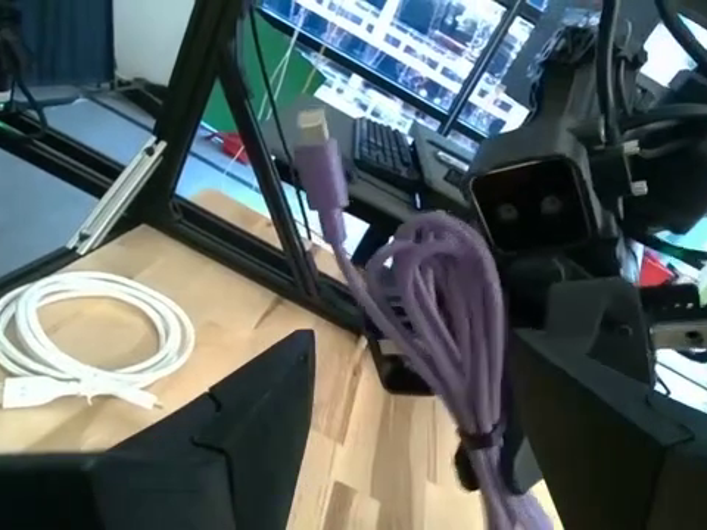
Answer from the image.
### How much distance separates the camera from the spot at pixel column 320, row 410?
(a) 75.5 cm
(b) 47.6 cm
b

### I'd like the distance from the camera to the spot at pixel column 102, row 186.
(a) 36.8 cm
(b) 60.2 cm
b

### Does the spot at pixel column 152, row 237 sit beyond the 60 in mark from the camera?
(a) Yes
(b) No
b

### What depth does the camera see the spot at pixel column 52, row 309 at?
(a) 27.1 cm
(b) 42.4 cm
b

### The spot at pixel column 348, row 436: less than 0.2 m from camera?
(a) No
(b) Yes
a

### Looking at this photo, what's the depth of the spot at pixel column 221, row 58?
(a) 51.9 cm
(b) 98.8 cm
a

